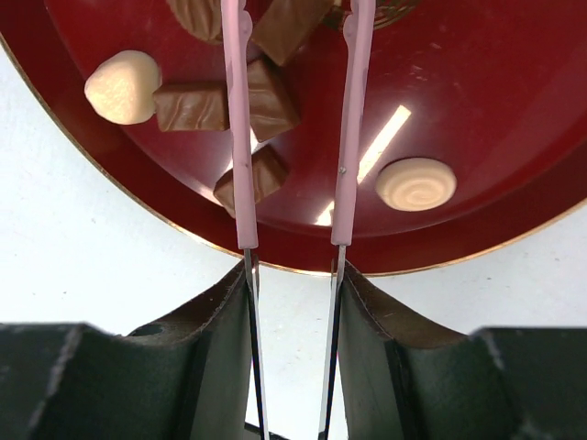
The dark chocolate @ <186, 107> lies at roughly 16.1 centimeters from the camera.
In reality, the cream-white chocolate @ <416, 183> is 2.6 centimeters wide.
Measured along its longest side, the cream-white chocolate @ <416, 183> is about 3.9 centimeters.
